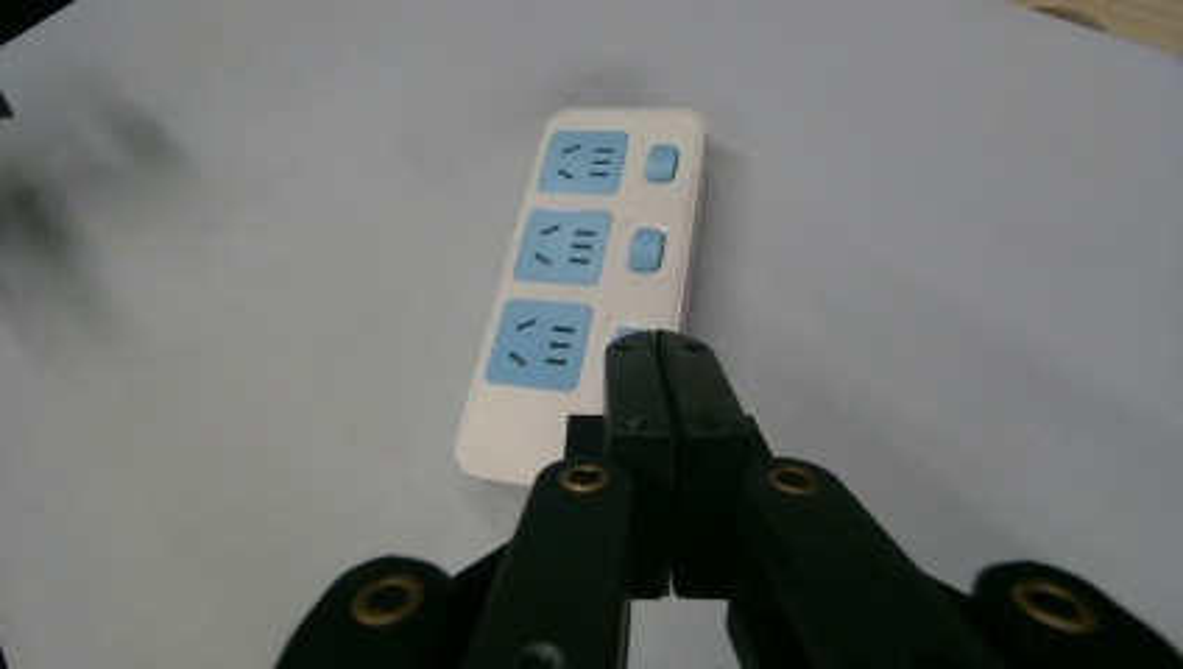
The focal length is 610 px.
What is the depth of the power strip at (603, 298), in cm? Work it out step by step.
True size ≈ 7.3 cm
Edges: (502, 270), (685, 321)
Size in the image = √((685 - 502)² + (321 - 270)²) = 190 px
Depth = focal length × true size / size in the image = 610 × 7.3 / 190 = 23.4 cm
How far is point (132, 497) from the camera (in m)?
0.255
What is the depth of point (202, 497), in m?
0.249
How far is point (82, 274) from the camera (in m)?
0.323
